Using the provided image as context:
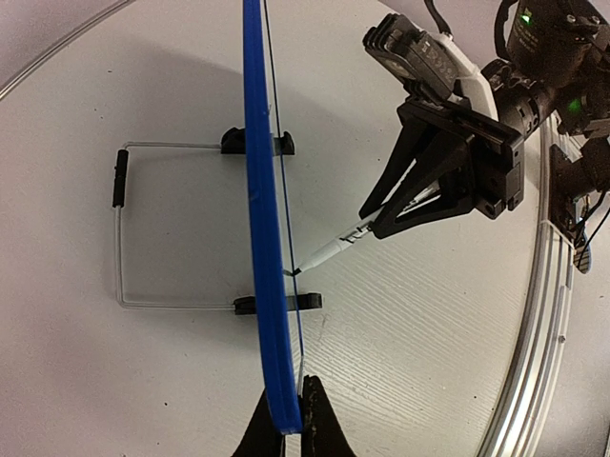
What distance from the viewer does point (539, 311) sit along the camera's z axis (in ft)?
1.12

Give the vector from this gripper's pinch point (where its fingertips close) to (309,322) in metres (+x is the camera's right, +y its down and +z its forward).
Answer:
(0.011, 0.036, 0.183)

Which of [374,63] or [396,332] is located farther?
[374,63]

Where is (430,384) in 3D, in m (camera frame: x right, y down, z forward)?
(0.135, 0.163, 0.281)

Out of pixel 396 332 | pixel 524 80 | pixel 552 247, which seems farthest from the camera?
pixel 552 247

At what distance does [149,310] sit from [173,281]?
0.110ft

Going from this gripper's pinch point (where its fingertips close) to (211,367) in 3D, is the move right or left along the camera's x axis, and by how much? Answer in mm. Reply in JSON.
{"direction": "left", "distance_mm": 70}

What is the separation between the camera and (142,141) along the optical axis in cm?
29.7

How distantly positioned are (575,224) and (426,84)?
1.672ft

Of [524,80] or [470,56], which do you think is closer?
[524,80]

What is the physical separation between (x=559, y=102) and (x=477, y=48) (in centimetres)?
43.1

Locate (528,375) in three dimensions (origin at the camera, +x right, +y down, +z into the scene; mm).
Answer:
(289, 191, 303)

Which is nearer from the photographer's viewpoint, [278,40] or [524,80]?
[524,80]

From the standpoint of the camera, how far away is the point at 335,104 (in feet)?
1.24

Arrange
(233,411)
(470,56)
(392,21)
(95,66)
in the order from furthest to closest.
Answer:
(470,56)
(95,66)
(233,411)
(392,21)

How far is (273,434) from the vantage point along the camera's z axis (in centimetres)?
6.2

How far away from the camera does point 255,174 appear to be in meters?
0.07

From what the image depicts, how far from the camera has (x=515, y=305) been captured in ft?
1.13

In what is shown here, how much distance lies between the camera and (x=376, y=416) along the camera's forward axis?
258 mm

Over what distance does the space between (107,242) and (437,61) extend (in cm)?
28.4

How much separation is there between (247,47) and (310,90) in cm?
32.0

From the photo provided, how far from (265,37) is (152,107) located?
0.623ft

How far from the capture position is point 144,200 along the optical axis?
0.28 m

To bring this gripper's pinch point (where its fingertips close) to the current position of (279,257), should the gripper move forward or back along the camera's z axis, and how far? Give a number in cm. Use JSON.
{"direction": "back", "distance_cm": 3.4}

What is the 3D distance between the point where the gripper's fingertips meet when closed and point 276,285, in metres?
0.05

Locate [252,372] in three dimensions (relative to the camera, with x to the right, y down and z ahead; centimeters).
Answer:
(-3.7, 12.5, 24.8)

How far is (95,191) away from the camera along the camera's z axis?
26.6 cm
